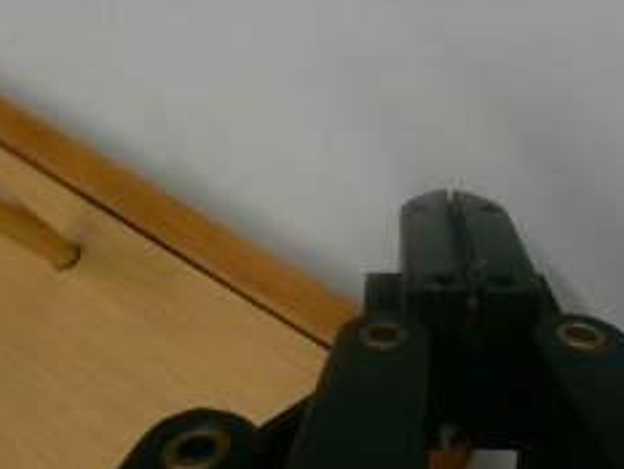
Say whether the spot at pixel (611, 156) is located less than 5 cm from the camera that shot this.
=> no
How far is the spot at pixel (611, 156) from the spot at pixel (352, 395)? Give it in cm.
=> 9.9
Which of the spot at pixel (44, 1) and the spot at pixel (582, 1) is at the greater distance from the camera?
=> spot at pixel (44, 1)
From the camera's point of view, is the spot at pixel (336, 156) or the spot at pixel (49, 451) farther away?
=> spot at pixel (336, 156)
Depth to the spot at pixel (352, 395), please. Give it in cm.
=> 6.3
